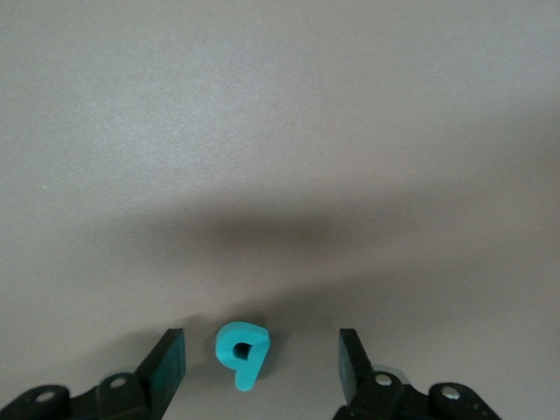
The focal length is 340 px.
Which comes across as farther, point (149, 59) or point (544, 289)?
point (544, 289)

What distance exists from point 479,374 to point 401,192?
0.12 meters

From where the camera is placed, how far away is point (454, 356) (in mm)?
201

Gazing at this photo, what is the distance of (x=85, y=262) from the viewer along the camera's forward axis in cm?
16.2

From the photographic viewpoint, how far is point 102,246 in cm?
16.3

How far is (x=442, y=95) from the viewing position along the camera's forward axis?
0.18 meters

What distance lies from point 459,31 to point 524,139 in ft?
0.24

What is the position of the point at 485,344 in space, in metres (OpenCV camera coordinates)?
(0.122, 0.079, 0.203)

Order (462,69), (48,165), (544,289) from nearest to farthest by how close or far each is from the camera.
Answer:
(48,165), (462,69), (544,289)

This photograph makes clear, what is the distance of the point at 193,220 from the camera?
0.17 m

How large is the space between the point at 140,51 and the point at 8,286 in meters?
0.13

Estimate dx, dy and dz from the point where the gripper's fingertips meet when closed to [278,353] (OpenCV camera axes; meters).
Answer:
(0.008, 0.013, 0.019)

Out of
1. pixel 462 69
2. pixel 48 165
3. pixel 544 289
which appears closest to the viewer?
pixel 48 165

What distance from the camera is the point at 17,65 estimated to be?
0.15 meters

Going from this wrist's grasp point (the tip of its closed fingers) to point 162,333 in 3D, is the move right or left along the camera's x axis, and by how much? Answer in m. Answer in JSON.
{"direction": "left", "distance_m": 0.051}

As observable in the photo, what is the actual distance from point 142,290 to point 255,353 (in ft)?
0.21

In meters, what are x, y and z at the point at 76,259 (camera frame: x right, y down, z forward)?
(-0.099, 0.022, 0.162)

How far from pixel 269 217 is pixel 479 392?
0.17 m

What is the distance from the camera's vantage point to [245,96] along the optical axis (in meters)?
0.17

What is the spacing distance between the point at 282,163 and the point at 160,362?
0.10 meters

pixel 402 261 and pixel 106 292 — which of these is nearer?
pixel 106 292

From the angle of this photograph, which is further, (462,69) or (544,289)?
(544,289)

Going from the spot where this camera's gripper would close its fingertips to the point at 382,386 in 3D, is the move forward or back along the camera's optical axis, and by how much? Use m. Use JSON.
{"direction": "back", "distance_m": 0.057}

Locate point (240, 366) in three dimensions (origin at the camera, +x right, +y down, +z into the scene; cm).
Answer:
(-2.2, 7.8, 17.2)

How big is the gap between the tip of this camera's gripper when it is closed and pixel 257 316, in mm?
17

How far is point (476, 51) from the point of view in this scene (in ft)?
0.60

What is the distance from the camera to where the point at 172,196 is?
16.6 cm
